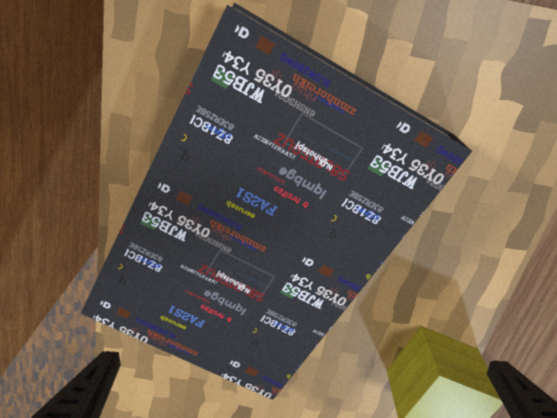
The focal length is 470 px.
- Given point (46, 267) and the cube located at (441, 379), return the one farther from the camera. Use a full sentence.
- Comparing the cube located at (441, 379) and point (46, 267), the more distant object is point (46, 267).
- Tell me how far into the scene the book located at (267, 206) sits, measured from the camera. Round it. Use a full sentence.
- The scene depth at the book located at (267, 206) is 23 cm.
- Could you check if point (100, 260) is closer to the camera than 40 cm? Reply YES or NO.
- YES
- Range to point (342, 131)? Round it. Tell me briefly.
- From the lens, point (342, 131) is about 21 cm away.
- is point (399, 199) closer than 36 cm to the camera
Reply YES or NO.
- YES
